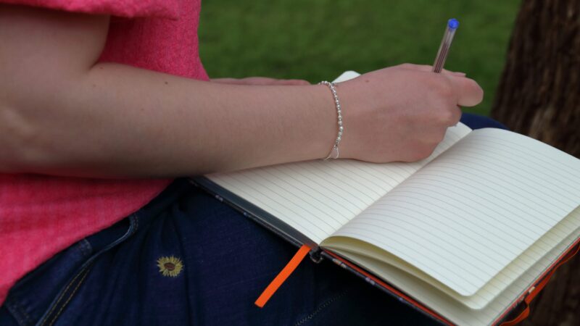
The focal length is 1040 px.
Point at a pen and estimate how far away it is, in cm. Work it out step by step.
Pixel: (445, 45)
Edges: (436, 72), (454, 19)
Span in the image = sqrt((454 - 436)^2 + (72 - 19)^2) = 56 px
True span: about 4.4 cm
Distance = focal length * true span / span in the image = 1040 * 4.4 / 56 = 81.7 cm
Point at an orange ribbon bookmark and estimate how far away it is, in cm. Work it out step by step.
Pixel: (282, 276)
Edges: (257, 306), (307, 245)
Span in the image = sqrt((307 - 257)^2 + (306 - 245)^2) = 79 px
True span: about 5.5 cm
Distance = focal length * true span / span in the image = 1040 * 5.5 / 79 = 72.4 cm
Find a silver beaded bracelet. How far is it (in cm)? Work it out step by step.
Pixel: (339, 120)
Edges: (333, 82), (337, 158)
Span in the image = sqrt((337 - 333)^2 + (158 - 82)^2) = 76 px
True span: about 5.7 cm
Distance = focal length * true span / span in the image = 1040 * 5.7 / 76 = 78.0 cm
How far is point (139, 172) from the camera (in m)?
0.713
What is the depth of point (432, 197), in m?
0.749
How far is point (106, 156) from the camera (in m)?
0.687
